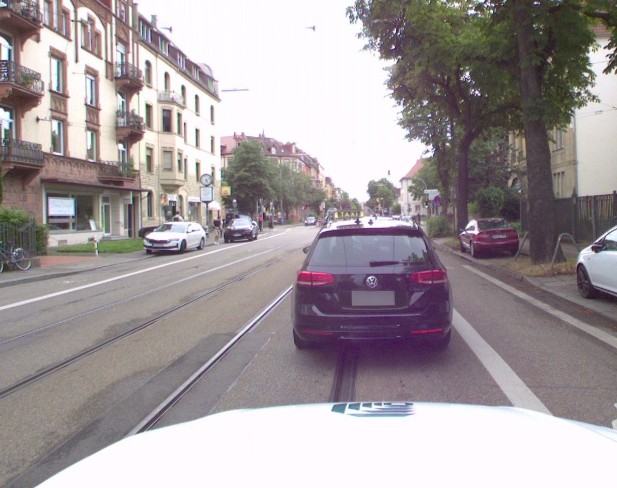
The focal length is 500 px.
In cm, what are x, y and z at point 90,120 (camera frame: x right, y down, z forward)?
(-1346, -770, 3296)

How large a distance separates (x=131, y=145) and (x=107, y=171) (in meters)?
4.04

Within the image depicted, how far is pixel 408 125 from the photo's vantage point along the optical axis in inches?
1246

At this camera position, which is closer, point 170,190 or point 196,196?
point 170,190

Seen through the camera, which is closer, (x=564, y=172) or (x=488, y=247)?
(x=488, y=247)

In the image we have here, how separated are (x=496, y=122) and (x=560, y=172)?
56.7 feet

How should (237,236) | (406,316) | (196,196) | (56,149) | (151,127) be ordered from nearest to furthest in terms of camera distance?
1. (406,316)
2. (56,149)
3. (237,236)
4. (151,127)
5. (196,196)

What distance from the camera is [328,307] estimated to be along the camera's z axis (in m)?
5.01

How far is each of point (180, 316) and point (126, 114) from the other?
33.2 metres

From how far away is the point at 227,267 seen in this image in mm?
16059

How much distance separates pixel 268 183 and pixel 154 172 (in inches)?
1452

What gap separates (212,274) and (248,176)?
62.6 m

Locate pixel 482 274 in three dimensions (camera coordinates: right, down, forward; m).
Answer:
(4.61, 0.78, 12.80)

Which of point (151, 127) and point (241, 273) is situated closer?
point (241, 273)

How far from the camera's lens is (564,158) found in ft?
115

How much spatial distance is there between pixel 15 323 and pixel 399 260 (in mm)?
6445

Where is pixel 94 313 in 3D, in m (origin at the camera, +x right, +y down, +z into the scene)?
(-3.51, 1.12, 8.98)

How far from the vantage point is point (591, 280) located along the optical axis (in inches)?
330

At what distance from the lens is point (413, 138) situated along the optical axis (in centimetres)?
3399

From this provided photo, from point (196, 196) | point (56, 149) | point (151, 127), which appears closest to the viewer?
point (56, 149)

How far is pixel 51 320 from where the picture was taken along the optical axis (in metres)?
8.44

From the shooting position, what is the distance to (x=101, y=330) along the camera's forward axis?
296 inches

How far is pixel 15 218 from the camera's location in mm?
23136
